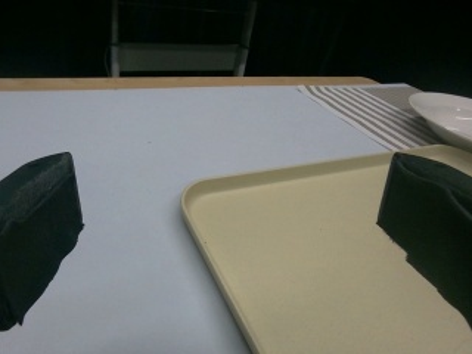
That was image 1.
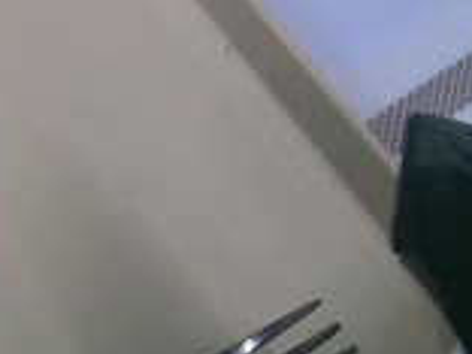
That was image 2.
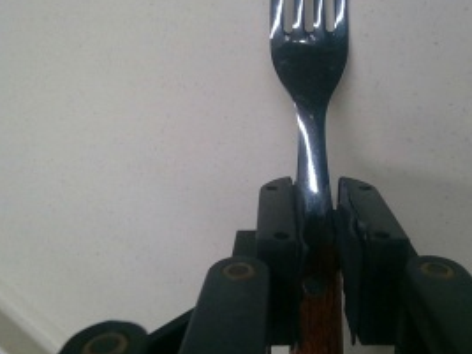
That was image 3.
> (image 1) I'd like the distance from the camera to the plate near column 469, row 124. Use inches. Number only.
20.3
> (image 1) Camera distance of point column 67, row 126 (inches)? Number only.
12.8
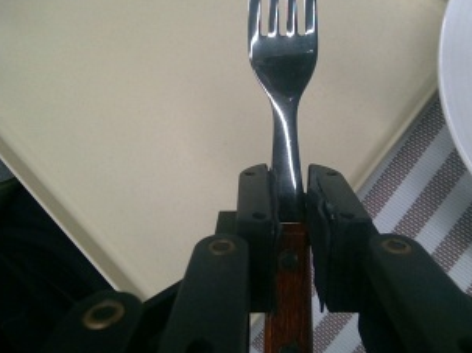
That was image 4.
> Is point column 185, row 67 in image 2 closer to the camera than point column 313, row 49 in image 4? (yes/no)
no
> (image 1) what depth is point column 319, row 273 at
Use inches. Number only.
8.9
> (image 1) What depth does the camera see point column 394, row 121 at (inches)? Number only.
20.0
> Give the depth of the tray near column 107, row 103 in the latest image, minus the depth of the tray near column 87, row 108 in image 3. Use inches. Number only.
3.9
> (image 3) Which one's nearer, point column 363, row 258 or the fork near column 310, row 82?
point column 363, row 258
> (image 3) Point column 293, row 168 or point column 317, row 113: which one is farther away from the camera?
point column 293, row 168
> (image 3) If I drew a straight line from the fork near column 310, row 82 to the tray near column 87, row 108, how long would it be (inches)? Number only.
4.1
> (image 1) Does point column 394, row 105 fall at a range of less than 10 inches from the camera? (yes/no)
no
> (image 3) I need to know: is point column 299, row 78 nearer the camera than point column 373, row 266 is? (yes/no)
no
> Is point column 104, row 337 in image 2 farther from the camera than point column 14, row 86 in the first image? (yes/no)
no
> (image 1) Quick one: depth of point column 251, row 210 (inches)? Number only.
10.5
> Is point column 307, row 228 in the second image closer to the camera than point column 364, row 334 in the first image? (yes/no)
yes
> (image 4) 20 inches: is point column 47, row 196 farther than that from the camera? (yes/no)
no
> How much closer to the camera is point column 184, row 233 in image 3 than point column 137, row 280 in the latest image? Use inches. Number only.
3.6
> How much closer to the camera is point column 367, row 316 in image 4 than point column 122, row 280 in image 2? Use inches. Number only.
3.2
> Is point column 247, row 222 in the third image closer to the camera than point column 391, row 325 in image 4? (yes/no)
no
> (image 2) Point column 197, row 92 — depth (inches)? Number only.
6.8
